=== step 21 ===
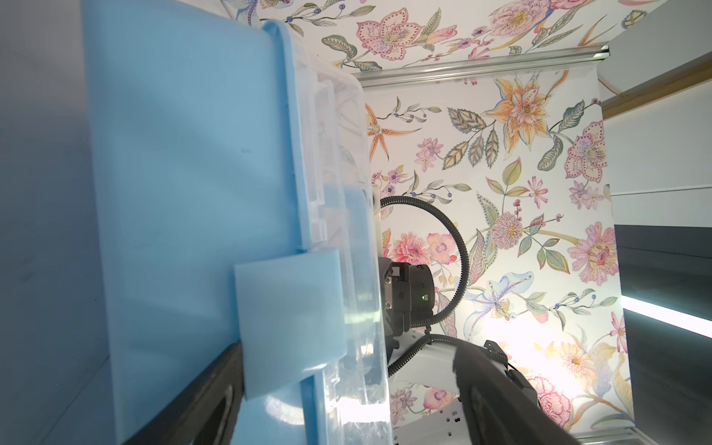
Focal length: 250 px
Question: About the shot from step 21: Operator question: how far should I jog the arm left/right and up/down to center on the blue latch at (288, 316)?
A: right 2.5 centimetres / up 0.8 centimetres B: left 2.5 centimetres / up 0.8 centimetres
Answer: B

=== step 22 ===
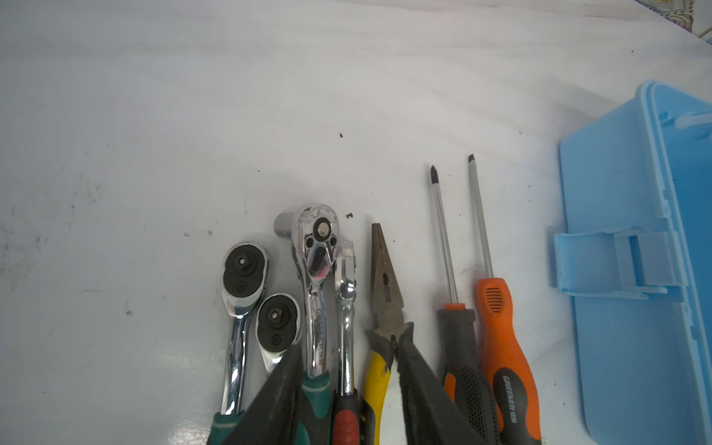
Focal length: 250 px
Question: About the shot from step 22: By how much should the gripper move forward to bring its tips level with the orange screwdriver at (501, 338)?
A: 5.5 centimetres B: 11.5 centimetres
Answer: A

